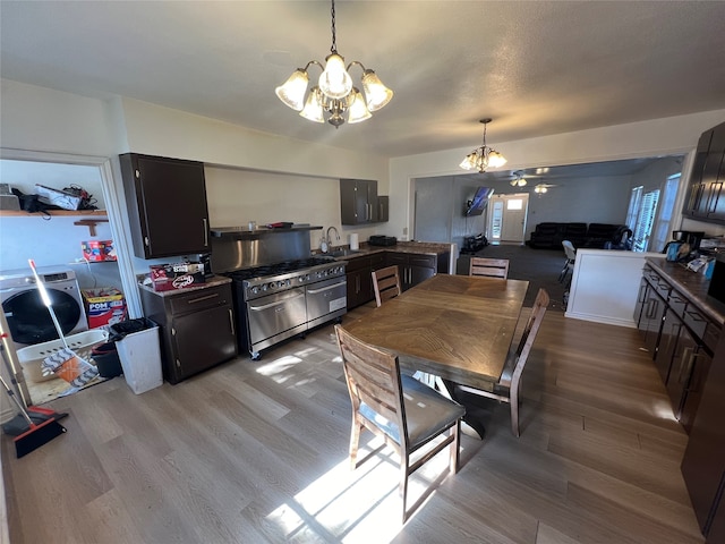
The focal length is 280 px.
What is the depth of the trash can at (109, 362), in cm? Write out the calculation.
Edges: (101, 343), (111, 378)
Real span ~ 33.0 cm
Span in the image = sqrt((111 - 101)**2 + (378 - 343)**2) = 36 px
Distance from the camera = focal length * real span / span in the image = 280 * 33.0 / 36 = 256.7 cm
